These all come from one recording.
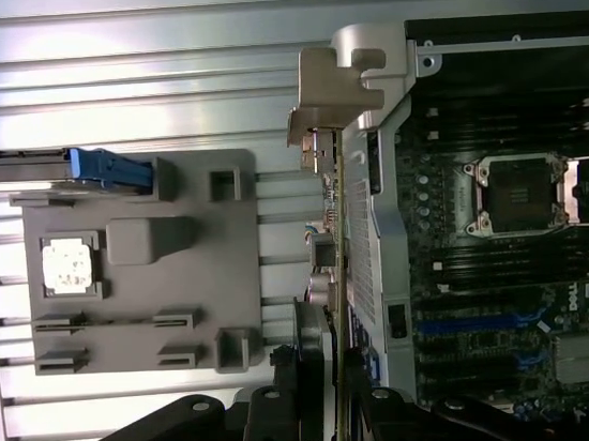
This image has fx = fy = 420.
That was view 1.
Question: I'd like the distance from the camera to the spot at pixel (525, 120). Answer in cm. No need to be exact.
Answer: The scene depth at the spot at pixel (525, 120) is 38 cm.

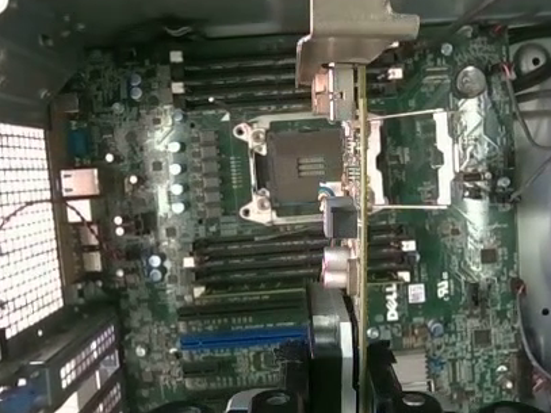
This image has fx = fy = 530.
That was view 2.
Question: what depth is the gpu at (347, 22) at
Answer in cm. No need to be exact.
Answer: The gpu at (347, 22) sits 12 cm from the camera.

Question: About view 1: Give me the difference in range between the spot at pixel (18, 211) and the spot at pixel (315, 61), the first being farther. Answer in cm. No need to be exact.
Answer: The range offset of the spot at pixel (18, 211) beyond the spot at pixel (315, 61) is 27 cm.

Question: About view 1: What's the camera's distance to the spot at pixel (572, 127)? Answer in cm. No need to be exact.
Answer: The distance from the camera to the spot at pixel (572, 127) is 38 cm.

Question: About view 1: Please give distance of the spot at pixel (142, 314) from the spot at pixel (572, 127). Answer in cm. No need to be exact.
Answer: The spot at pixel (572, 127) lies at a distance from the spot at pixel (142, 314) of about 44 cm.

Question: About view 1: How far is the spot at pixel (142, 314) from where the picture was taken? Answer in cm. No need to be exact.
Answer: In camera coordinates, the spot at pixel (142, 314) has a depth of 40 cm.

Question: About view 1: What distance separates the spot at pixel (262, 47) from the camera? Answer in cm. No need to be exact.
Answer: Seen from the camera, the spot at pixel (262, 47) lies at a depth of 40 cm.

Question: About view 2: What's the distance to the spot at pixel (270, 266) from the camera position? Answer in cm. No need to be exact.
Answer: Along the camera's viewing axis, the spot at pixel (270, 266) is 37 cm out.

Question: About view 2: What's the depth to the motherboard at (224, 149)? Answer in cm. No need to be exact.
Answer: From where the picture was taken, the motherboard at (224, 149) is about 37 cm away.

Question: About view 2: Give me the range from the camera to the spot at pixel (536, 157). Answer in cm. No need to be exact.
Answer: The spot at pixel (536, 157) is at a depth of 37 cm.

